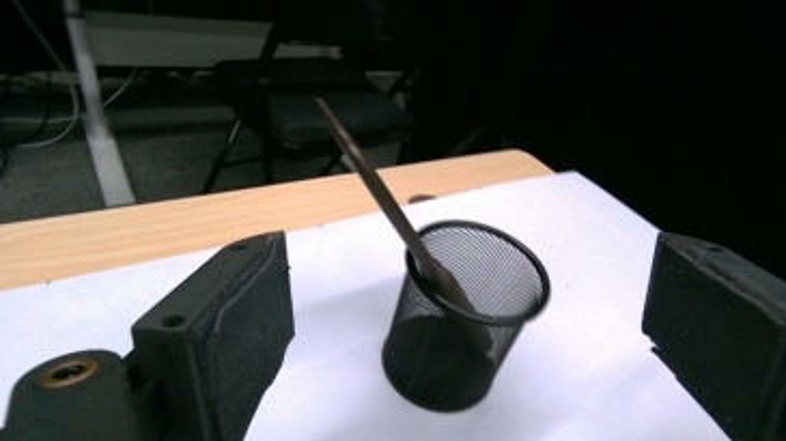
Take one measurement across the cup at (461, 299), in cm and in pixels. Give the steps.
Physical span ≈ 12.8 cm
Edge pixels: (400, 392), (505, 234)
Span in pixels = √((505 - 400)² + (392 - 234)²) = 190 px
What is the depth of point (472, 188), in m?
0.59
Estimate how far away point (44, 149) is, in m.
1.41
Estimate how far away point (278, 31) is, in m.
0.85
